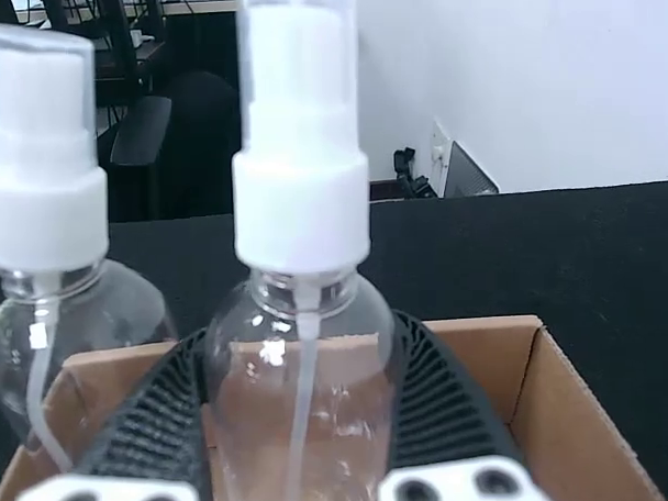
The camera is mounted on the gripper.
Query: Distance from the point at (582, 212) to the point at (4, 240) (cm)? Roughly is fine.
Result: 29
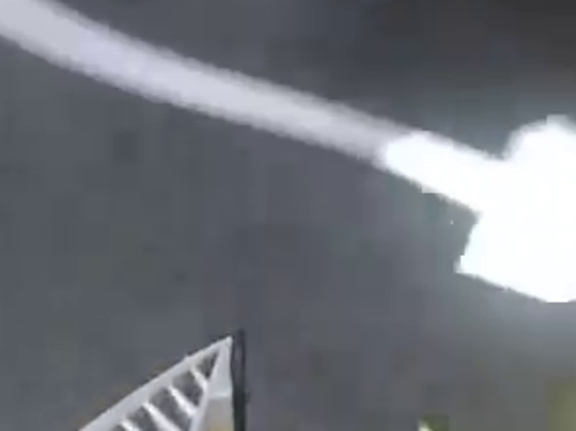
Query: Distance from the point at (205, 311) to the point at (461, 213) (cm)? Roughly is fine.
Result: 6
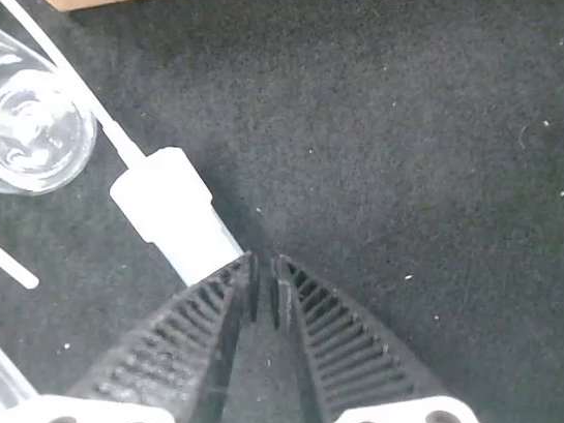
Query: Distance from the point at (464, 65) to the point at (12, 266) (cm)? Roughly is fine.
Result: 16
